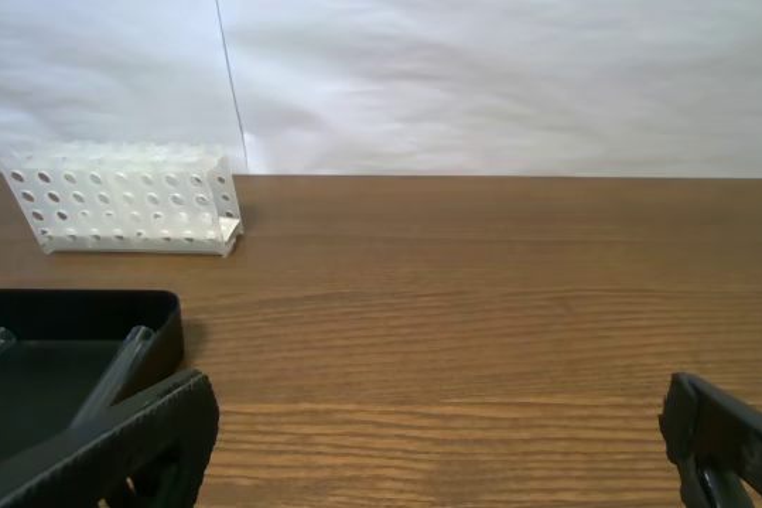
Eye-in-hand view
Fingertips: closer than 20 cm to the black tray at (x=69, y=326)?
no
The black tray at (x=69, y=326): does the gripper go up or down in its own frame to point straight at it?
down
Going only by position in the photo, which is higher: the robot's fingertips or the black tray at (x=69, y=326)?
the black tray at (x=69, y=326)
